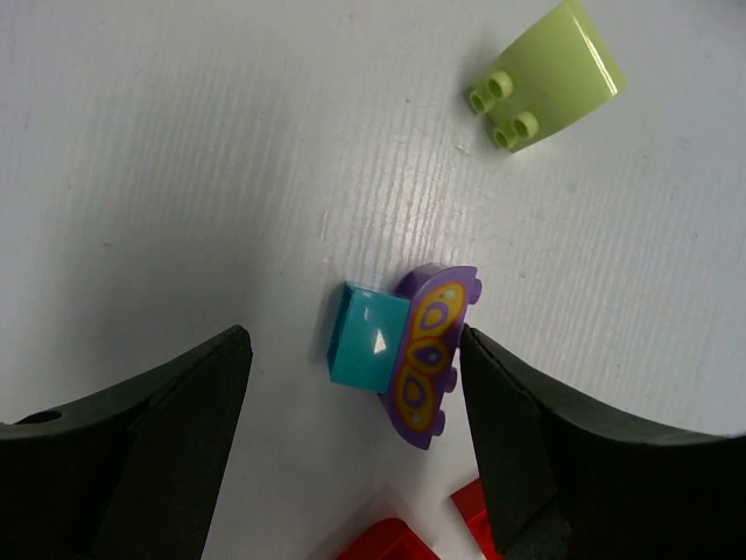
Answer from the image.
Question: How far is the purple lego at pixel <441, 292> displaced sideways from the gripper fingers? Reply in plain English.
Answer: To line the gripper up with the purple lego at pixel <441, 292>, it needs to move 28 mm right.

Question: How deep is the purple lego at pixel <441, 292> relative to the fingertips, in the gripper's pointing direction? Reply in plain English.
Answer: Along where the gripper points, the separation between its tips and the purple lego at pixel <441, 292> is 12 mm.

